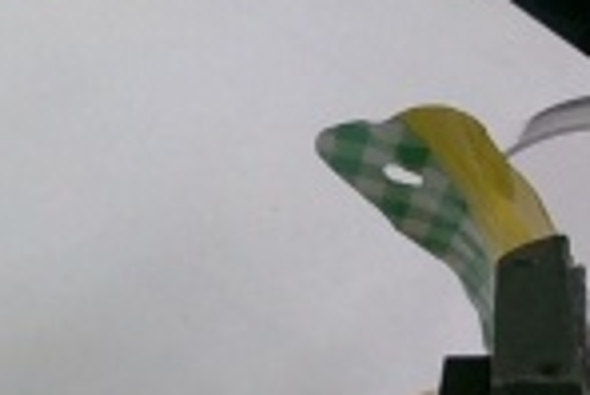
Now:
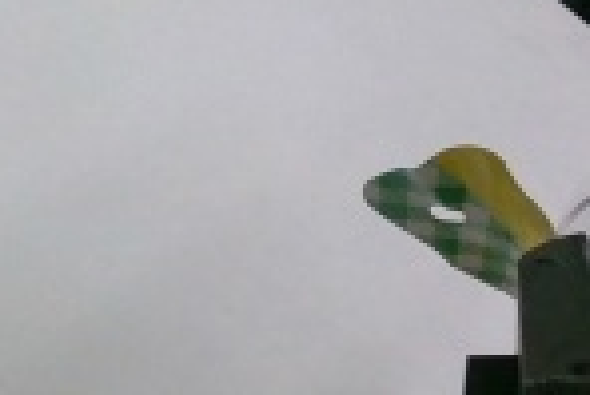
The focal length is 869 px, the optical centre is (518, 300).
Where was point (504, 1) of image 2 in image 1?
[471, 15]
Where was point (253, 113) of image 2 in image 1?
[215, 131]
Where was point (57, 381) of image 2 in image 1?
[13, 391]
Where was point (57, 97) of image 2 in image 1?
[22, 122]
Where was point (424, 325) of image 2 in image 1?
[386, 326]
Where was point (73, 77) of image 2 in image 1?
[38, 103]
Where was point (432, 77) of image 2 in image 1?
[397, 90]
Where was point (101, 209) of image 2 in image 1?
[62, 226]
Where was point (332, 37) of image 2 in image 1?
[296, 56]
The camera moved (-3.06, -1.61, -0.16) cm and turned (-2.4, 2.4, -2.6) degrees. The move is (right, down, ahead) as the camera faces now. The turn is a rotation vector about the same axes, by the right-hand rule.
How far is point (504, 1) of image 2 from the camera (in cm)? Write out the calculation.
Match in image 1: (471, 15)
Lens distortion: small
With the camera's turn undone = (471, 15) rotated by (2.4, -2.4, 2.6) degrees = (447, -29)
Shift in x = 447 - 504 = -57 px
Pixels from centre = 447 - 518 = -71 px
Depth = (focal length · move right - pixels from centre · move ahead) / shift = (869 · (-3.06) - (-71) · (-0.16)) / (-57) = (-2659.14 - 11.36) / (-57) = -2670.5 / (-57) = 46.9 cm
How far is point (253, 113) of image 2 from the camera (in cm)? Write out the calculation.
Match in image 1: (215, 131)
Lens distortion: small
With the camera's turn undone = (215, 131) rotated by (2.4, -2.4, 2.6) degrees = (180, 75)
Shift in x = 180 - 253 = -73 px
Pixels from centre = 180 - 518 = -338 px
Depth = (focal length · move right - pixels from centre · move ahead) / shift = (869 · (-3.06) - (-338) · (-0.16)) / (-73) = (-2659.14 - 54.08) / (-73) = -2713.22 / (-73) = 37.2 cm
